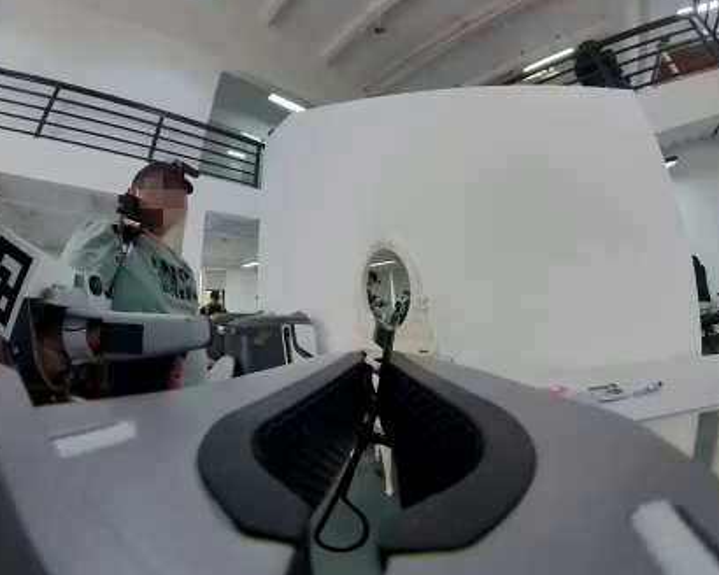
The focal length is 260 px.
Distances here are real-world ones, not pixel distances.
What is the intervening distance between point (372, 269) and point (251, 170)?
2.859 m

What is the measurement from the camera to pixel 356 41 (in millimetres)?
3820

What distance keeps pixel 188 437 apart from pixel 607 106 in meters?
1.714

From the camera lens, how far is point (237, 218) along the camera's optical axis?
343.4 centimetres

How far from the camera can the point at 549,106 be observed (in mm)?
998

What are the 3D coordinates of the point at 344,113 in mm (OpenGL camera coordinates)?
(-171, 1671, -2203)

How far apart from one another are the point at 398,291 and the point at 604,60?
3.386 m

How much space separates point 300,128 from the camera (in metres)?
2.777

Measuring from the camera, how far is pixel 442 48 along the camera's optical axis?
12.153ft

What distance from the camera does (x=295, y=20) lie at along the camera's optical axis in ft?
10.882

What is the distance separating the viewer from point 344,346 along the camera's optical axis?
7.236 ft

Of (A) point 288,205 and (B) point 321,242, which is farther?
(A) point 288,205

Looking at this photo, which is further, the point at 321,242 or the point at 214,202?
the point at 214,202

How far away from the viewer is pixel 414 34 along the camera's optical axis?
11.787 feet

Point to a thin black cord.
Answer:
(334, 528)

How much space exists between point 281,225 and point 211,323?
9.843 ft

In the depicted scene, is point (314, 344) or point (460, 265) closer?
point (460, 265)

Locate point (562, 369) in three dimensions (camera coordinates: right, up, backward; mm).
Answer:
(968, -443, -1100)
